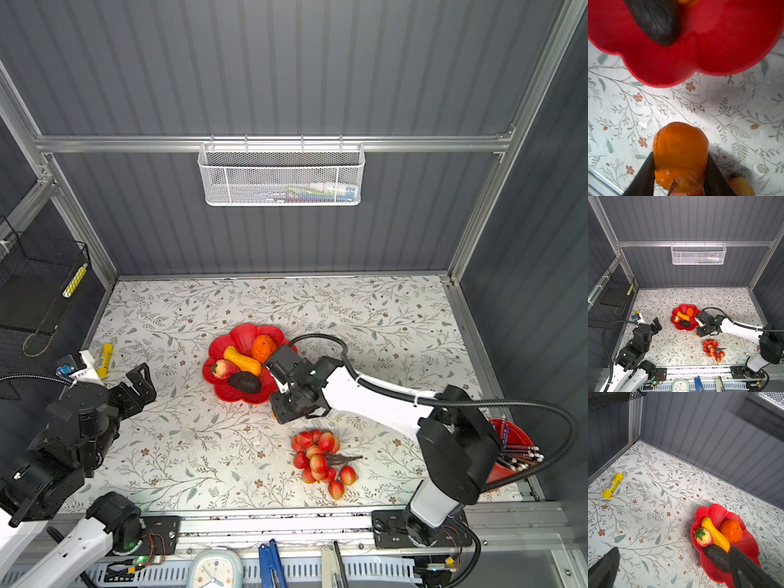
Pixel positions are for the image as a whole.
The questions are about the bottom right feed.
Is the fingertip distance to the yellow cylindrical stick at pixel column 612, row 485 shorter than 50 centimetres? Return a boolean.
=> True
